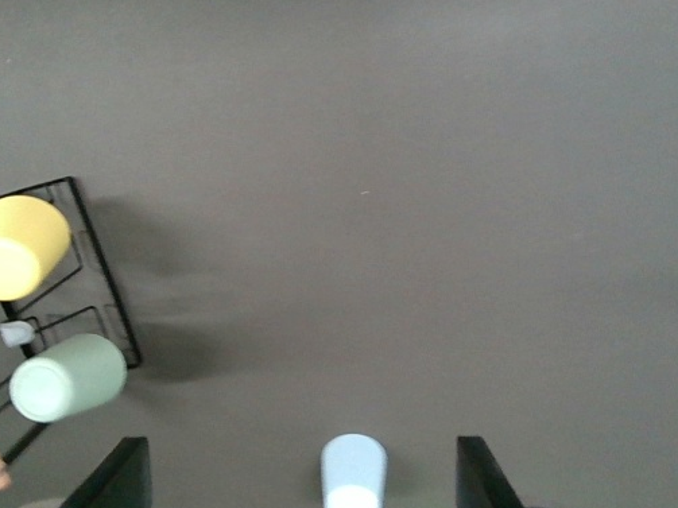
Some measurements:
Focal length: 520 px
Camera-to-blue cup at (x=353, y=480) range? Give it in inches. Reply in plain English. The z-distance from the camera to the blue cup at (x=353, y=480) is 22.0 inches.
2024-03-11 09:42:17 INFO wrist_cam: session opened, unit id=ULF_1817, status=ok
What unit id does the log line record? ULF_1817
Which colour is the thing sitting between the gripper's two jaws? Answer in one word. Blue
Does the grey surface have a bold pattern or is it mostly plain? It is mostly plain grey, with a few tiny pale specks.
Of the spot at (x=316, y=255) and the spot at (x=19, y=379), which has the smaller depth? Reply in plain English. Between the spot at (x=316, y=255) and the spot at (x=19, y=379), the one that comes first in depth is the spot at (x=19, y=379).
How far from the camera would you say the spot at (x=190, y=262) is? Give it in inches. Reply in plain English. In this image, the depth of the spot at (x=190, y=262) is roughly 22.5 inches.
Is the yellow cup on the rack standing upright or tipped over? It looks tipped over, lying at an angle on the rack.
